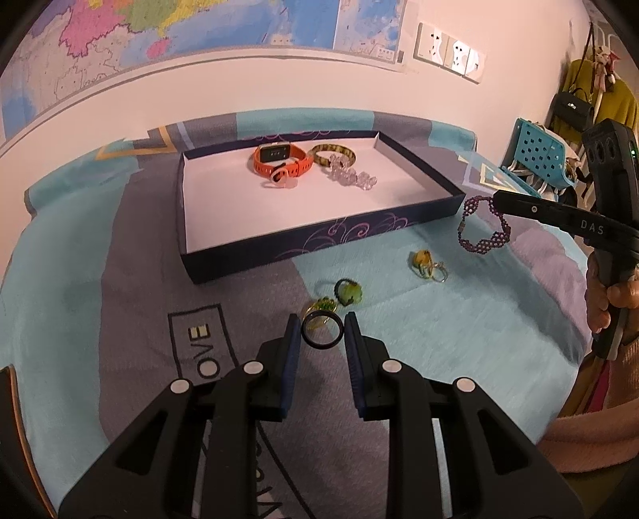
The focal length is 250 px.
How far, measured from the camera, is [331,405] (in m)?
0.12

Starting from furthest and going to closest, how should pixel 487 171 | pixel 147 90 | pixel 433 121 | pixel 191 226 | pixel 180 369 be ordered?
pixel 433 121 > pixel 487 171 > pixel 147 90 > pixel 191 226 > pixel 180 369

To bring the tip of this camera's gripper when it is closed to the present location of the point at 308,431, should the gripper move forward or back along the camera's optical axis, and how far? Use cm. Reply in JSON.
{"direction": "back", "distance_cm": 2.0}

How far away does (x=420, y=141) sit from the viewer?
48.5 cm

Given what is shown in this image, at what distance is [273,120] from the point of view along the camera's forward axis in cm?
34.3

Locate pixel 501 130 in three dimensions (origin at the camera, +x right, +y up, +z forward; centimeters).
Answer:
(62.4, 43.8, 58.7)

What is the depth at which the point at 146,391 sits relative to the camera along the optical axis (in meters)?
0.10

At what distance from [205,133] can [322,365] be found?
354mm

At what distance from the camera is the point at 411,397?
0.06 meters

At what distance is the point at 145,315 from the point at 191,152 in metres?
0.21

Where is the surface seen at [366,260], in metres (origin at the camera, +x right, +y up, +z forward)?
(0.038, -0.002, 0.202)

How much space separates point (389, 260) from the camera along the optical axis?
205 mm

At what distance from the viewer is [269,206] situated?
9.14 inches

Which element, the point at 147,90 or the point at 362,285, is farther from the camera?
the point at 147,90

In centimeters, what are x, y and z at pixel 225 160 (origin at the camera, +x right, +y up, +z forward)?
(-12.1, 12.4, 27.8)

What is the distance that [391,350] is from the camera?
15.0cm

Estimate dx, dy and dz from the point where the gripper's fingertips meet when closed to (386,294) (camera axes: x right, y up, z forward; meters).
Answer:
(0.051, 0.007, 0.050)

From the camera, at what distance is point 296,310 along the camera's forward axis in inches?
6.43

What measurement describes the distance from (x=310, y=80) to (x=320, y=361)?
1.338 ft

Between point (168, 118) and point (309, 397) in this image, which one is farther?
point (168, 118)

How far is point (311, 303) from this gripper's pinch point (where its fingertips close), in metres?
0.04

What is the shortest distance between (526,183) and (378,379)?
0.98m

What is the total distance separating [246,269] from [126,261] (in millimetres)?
115

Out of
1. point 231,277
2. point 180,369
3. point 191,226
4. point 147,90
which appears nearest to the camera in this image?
point 180,369

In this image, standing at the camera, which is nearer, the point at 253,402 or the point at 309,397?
the point at 253,402

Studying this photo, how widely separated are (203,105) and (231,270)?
295 millimetres

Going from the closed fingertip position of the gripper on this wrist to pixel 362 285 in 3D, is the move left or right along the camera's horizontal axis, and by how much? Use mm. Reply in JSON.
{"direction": "right", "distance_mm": 32}
